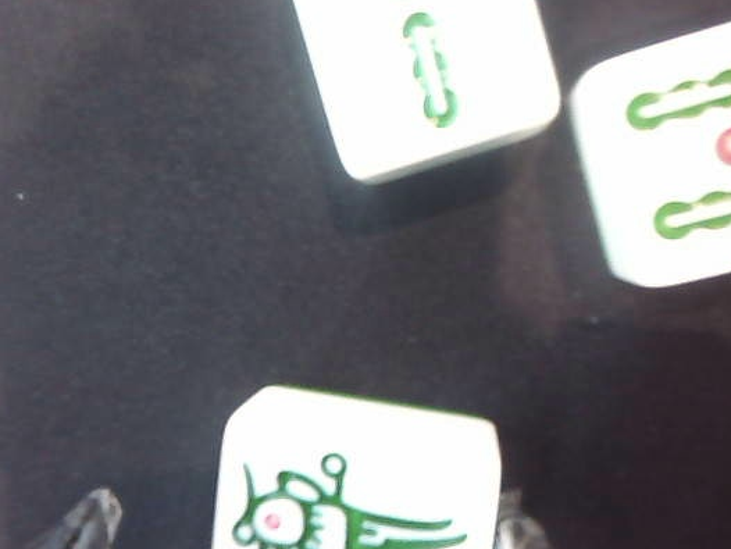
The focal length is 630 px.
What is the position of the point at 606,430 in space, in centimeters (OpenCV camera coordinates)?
(4.2, 2.7, 11.1)

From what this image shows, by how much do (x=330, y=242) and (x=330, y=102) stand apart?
0.100ft

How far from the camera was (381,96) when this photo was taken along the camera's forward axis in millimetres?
93

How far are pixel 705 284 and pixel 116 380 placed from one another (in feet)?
0.362

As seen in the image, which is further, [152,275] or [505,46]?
[152,275]

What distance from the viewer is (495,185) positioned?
11.1cm

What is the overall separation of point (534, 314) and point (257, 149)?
0.193 feet

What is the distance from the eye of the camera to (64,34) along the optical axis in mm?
122

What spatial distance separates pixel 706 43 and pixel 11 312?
0.431 ft

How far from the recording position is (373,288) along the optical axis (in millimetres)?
116

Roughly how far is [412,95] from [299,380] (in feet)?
0.188

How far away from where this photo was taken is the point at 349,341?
0.387ft

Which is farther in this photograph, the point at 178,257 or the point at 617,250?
the point at 178,257

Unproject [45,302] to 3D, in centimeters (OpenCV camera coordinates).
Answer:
(-6.5, 0.6, 12.7)

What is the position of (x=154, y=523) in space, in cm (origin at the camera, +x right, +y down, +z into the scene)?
(-4.2, 5.0, 12.7)

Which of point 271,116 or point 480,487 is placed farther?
point 271,116

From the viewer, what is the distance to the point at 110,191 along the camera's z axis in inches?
4.85

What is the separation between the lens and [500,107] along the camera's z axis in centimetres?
9.0

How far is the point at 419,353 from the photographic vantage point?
11.6 centimetres

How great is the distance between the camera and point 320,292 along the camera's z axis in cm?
11.8

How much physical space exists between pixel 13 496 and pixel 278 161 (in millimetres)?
90
